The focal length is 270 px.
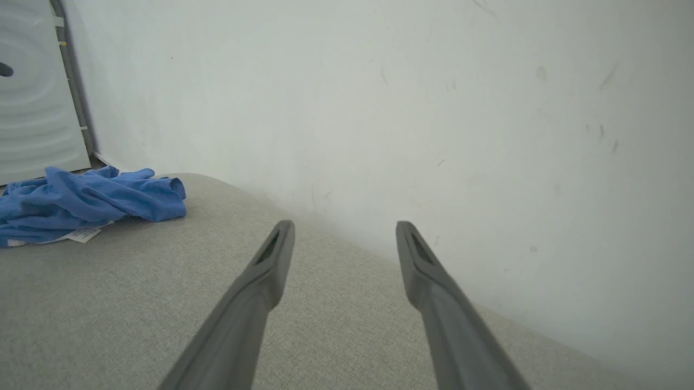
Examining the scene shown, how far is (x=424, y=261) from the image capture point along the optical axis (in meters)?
0.085

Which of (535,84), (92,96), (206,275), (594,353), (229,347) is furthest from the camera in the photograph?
(92,96)

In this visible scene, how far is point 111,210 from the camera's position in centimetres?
30.1

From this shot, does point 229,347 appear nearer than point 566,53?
Yes

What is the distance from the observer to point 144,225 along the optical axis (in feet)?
1.121

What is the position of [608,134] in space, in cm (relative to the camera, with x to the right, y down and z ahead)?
(28.3, -6.4, 27.6)

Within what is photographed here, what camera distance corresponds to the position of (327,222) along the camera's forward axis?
565mm

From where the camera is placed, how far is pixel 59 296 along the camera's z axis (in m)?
0.225

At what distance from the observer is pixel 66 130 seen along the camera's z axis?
125.1 cm

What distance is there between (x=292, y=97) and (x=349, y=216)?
10.06 inches

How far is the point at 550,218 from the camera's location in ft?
1.085

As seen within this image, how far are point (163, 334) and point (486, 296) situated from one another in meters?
0.415

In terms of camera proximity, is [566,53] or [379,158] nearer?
[566,53]

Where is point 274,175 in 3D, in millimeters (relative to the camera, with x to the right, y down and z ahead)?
(-163, -42, 621)

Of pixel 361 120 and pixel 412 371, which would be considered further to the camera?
pixel 361 120

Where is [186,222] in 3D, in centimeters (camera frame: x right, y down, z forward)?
(-21.5, 3.9, 36.3)

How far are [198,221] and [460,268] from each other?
396mm

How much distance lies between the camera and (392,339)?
0.238 m

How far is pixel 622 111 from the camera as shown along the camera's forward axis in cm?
26.4

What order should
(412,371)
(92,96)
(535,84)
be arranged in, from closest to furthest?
(412,371)
(535,84)
(92,96)

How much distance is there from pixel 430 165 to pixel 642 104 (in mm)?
232

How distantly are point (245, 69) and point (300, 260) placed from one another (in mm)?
454

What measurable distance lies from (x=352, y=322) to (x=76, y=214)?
311mm
